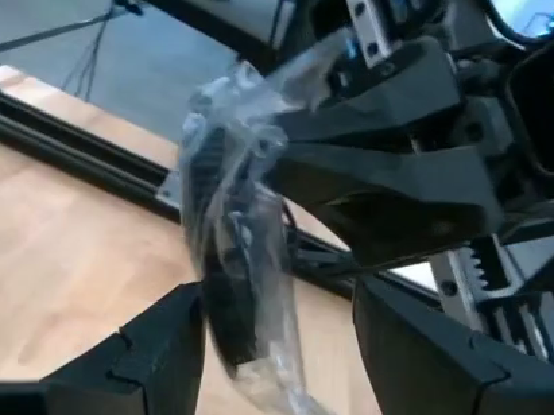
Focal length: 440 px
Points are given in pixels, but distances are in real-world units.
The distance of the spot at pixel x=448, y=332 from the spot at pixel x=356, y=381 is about 388 millimeters.
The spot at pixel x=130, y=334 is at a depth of 72 millimeters.
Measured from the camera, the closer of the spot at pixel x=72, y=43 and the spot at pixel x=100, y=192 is the spot at pixel x=100, y=192.
